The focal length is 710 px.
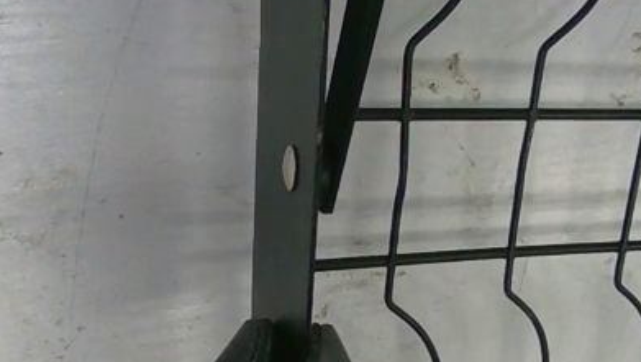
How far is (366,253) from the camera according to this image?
20.2 cm

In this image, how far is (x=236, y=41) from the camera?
0.180 metres

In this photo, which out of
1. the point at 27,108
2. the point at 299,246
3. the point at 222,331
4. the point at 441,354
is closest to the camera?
the point at 299,246

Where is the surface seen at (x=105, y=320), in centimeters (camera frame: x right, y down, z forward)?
(-5.7, 3.7, 18.6)

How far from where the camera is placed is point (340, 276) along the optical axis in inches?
7.93

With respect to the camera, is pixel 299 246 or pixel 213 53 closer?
pixel 299 246

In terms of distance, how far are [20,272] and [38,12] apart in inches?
2.50

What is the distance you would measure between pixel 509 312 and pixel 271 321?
0.356ft

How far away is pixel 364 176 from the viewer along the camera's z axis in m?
0.197

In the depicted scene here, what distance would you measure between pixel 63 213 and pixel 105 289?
0.023 metres

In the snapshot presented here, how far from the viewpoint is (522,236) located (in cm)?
21.4

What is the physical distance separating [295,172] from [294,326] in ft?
0.092

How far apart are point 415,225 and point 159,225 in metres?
0.072

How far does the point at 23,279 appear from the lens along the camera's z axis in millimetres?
178

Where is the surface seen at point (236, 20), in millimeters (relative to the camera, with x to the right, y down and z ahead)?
(-21, -39, 179)

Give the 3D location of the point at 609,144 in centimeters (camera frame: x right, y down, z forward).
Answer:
(8.7, -1.1, 21.5)

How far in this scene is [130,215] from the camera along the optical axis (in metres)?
0.182

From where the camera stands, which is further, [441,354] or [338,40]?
[441,354]

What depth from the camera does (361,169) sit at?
196 mm

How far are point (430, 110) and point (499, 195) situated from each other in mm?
35

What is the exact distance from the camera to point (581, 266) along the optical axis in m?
0.223

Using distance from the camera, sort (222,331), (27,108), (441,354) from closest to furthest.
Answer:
(27,108) < (222,331) < (441,354)

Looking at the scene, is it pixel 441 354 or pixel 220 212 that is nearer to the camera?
pixel 220 212
